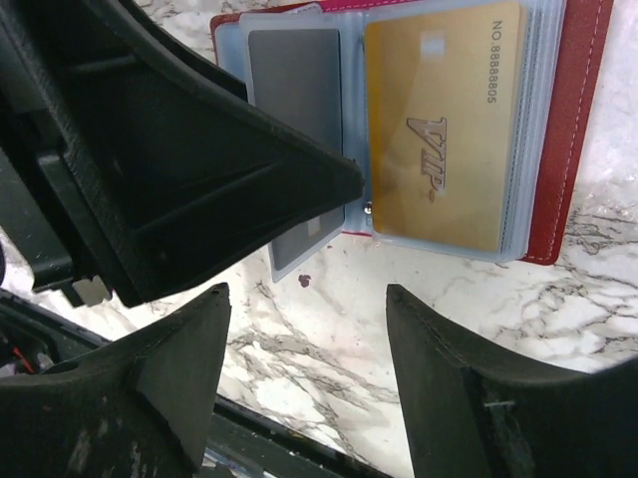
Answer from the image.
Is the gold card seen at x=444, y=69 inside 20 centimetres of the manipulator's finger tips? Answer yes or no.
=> yes
